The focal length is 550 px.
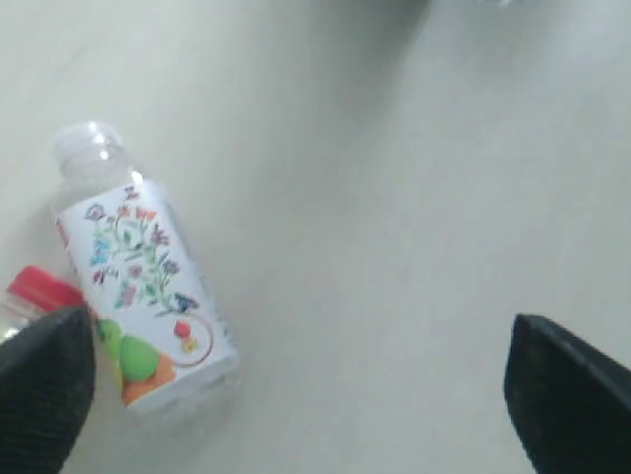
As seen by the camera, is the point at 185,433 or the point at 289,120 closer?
the point at 185,433

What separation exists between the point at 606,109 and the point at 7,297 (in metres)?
0.430

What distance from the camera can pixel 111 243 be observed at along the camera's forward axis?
28.4cm

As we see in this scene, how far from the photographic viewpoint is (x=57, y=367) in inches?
4.06

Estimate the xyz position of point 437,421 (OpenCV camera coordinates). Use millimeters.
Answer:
(71, 108, 335)

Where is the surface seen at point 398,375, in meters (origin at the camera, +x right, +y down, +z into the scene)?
(0.050, 0.083, 0.342)

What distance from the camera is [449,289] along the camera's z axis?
0.361m

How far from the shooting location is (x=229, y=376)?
1.092ft

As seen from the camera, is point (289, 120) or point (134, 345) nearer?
point (134, 345)

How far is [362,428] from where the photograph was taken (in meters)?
0.331

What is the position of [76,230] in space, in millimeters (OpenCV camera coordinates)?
(-124, -3, 287)

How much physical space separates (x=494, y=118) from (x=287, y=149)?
154 millimetres

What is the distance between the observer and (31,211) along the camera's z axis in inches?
13.91

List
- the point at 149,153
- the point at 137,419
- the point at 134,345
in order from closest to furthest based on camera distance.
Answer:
the point at 134,345 → the point at 137,419 → the point at 149,153

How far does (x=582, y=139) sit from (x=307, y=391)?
26.6 cm

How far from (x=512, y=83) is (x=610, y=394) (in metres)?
0.371

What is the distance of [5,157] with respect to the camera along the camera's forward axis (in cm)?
36.3

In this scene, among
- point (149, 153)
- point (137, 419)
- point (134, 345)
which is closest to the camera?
point (134, 345)

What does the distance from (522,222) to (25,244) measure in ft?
1.065

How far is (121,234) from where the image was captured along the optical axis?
28.5 cm

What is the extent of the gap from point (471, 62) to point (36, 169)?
32.1 cm

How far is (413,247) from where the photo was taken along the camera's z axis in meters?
0.368

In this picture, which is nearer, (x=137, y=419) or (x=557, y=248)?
(x=137, y=419)
